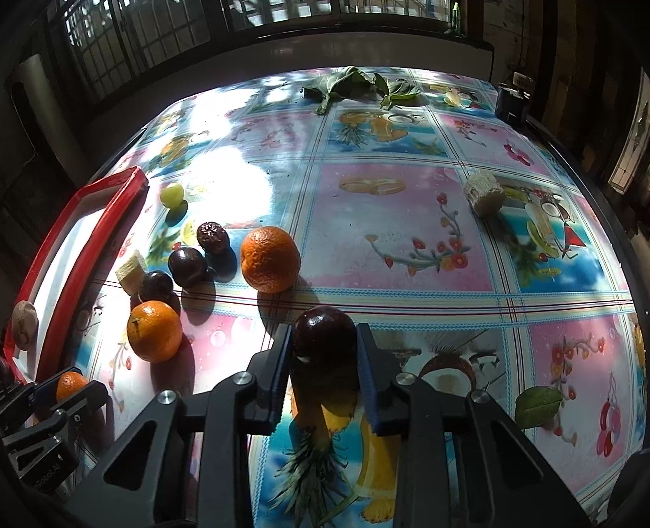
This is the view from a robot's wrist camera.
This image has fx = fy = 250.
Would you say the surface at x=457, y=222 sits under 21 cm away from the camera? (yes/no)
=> Yes
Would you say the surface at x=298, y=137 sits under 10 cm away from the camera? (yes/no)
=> No
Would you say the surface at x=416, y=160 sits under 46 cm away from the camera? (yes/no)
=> Yes
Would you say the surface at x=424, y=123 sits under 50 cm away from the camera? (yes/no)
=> Yes
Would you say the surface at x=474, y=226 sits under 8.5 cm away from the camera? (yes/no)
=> No
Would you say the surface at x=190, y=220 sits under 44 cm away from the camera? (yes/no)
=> Yes
